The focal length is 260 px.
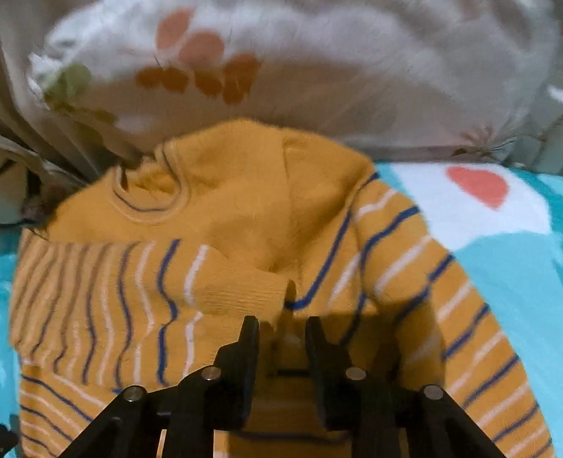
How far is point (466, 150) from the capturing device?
17.7 cm

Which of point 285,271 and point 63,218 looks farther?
point 63,218

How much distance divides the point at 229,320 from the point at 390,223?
108 millimetres

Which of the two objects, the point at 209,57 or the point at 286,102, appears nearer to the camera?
the point at 209,57

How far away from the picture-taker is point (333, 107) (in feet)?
0.512

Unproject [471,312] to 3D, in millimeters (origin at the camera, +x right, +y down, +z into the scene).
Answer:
(112, 46, 116)

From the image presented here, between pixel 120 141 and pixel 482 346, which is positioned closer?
pixel 482 346

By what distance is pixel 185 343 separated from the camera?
0.140 meters

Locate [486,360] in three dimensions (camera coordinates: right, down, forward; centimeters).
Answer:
(12.1, 7.3, 10.1)

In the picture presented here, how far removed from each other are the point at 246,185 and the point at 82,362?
19.7 cm

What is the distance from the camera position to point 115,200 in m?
0.232

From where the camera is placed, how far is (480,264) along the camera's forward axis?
0.453 feet

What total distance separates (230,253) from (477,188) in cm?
19.7

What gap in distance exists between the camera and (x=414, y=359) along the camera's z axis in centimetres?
9.8

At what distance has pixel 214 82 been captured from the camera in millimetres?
142

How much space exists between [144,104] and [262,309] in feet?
0.544

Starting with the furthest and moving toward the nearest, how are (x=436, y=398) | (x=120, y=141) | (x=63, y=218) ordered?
1. (x=63, y=218)
2. (x=120, y=141)
3. (x=436, y=398)

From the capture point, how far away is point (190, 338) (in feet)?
0.461

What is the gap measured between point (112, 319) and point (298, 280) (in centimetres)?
14.2

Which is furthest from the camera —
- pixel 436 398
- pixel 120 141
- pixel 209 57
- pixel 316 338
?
pixel 120 141

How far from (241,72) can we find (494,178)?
0.706 ft

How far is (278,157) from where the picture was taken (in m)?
0.149

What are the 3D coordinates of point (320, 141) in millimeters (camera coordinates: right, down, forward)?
(23, -53, 150)
